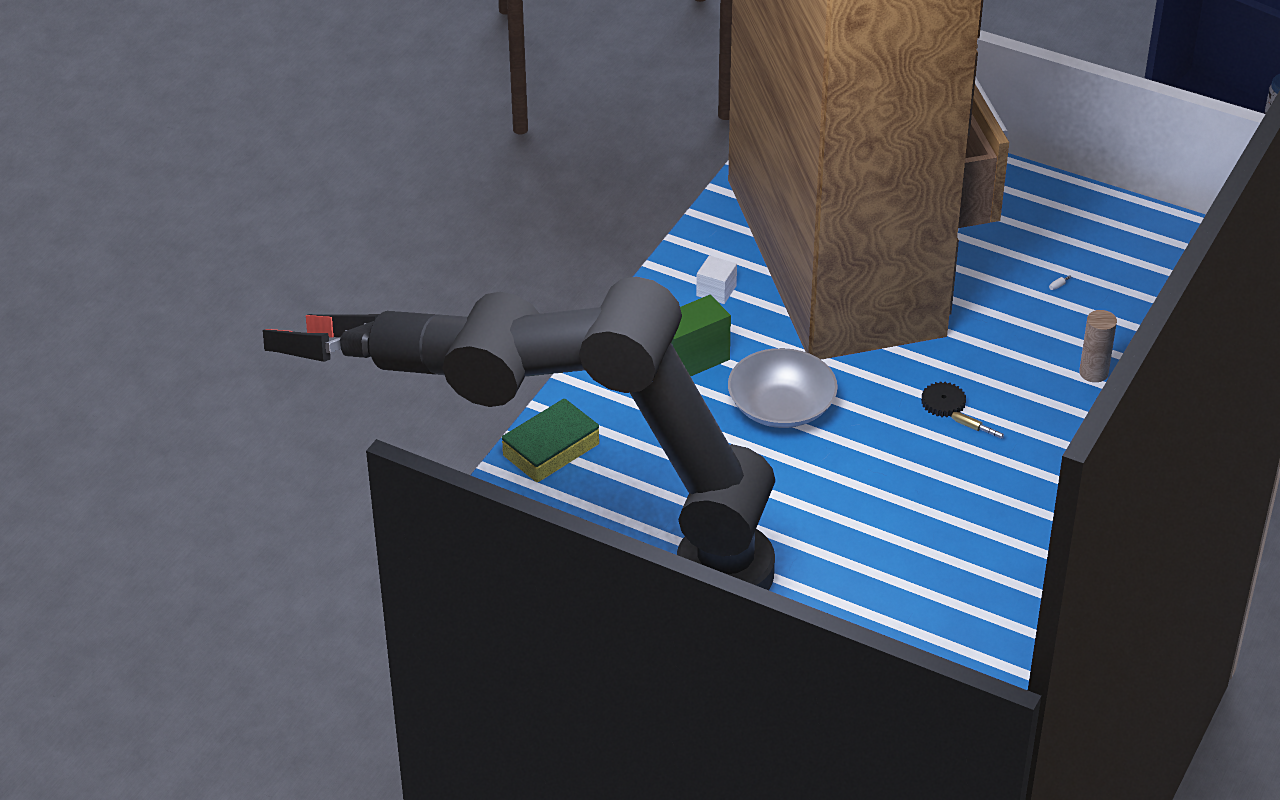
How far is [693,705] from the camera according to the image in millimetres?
2773

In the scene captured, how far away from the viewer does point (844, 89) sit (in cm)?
287.6

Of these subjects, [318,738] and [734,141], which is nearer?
[734,141]

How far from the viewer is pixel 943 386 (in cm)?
310.0

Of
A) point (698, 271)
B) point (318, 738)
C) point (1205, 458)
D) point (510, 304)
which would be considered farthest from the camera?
point (318, 738)

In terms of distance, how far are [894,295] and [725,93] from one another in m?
1.78

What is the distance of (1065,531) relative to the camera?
94.48 inches

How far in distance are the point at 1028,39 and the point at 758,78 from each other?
2020mm

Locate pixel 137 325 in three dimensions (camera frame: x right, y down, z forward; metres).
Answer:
(-0.850, -0.126, 4.466)

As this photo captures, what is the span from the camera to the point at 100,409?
431.7 centimetres

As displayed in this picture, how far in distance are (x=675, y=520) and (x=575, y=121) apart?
2.03m

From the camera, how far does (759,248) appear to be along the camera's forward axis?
329.4 centimetres

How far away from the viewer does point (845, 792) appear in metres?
2.74

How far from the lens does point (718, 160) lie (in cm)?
478.4

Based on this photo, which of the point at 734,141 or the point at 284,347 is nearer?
the point at 284,347

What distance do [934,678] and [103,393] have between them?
7.072 feet

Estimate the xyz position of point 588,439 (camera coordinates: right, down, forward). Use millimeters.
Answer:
(-59, 45, 3023)
